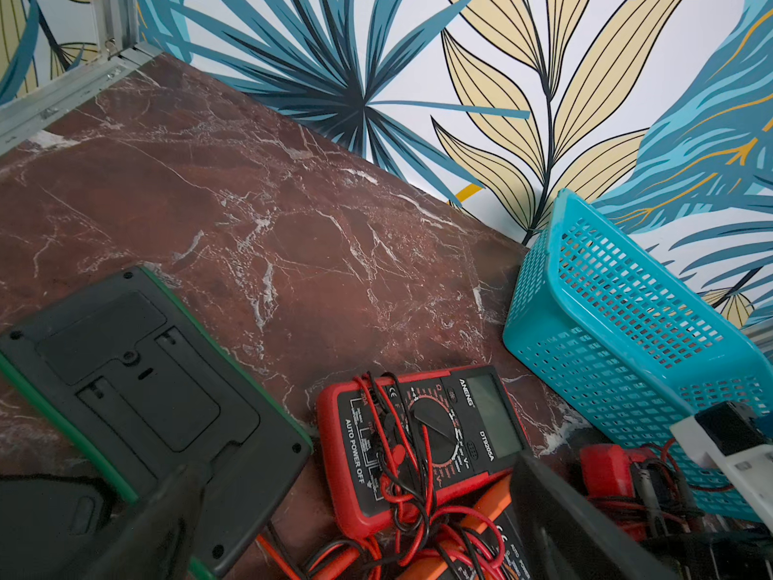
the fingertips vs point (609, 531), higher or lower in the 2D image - higher
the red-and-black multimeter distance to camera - 27.2 cm
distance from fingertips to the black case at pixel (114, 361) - 16.3 cm
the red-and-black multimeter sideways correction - right by 8.6 cm
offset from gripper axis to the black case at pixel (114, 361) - left by 13.7 cm, then down by 2.9 cm
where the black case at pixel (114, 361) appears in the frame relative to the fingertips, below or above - above
